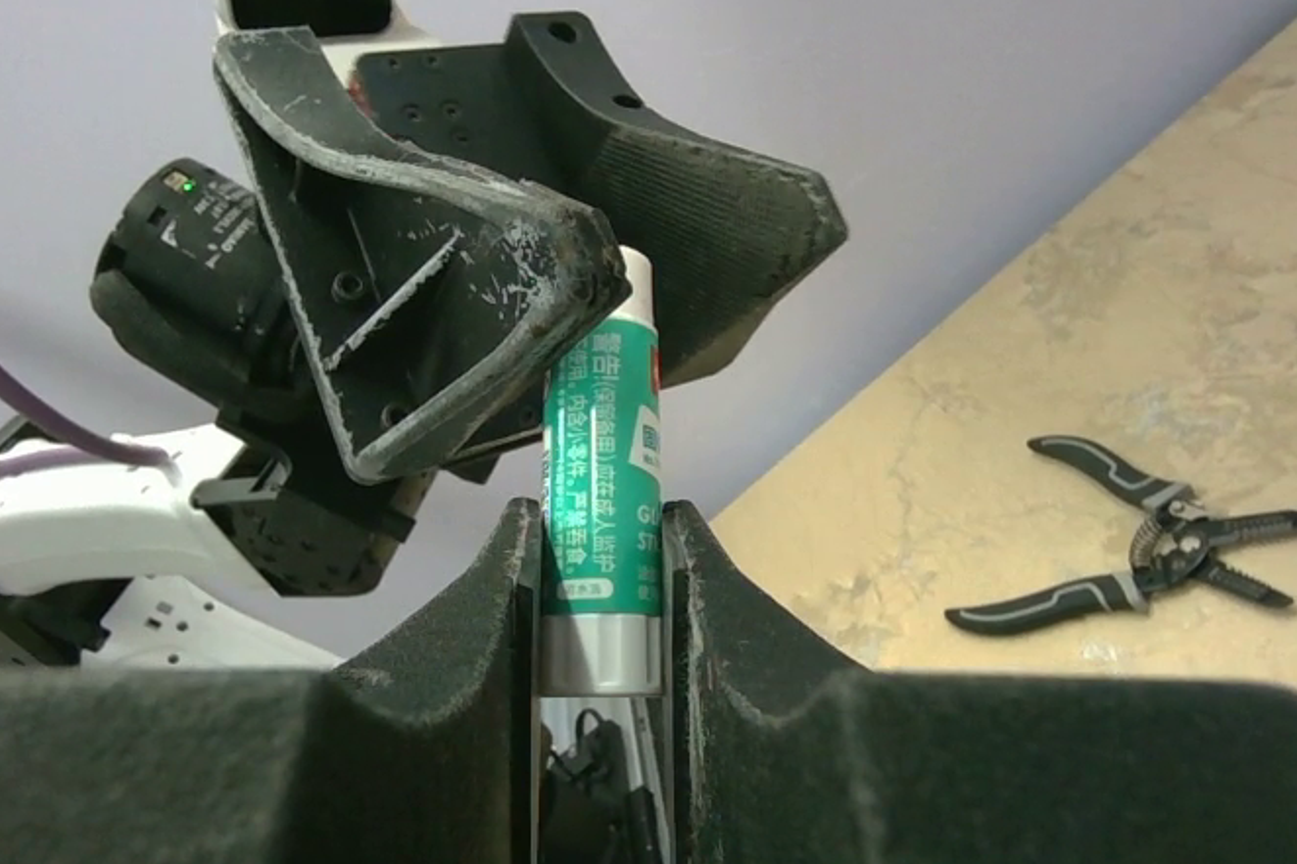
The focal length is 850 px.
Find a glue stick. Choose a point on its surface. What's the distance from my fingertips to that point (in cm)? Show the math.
Where the fingertips would meet: at (604, 577), depth ≈ 14.8 cm
Glue stick: at (602, 482), depth ≈ 13.0 cm
Forward = object depth - fingertip depth = 13.0 - 14.8 = -1.8 cm
Right of the fingertips ≈ 0.0 cm
Down from the fingertips ≈ -1.8 cm
Straight-line distance = √(forward² + right² + down²) = √((-1.8)² + 0.0² + (-1.8)²) = 2.5 cm
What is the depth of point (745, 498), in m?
0.72
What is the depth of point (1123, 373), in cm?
50.9
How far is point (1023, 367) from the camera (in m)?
0.58
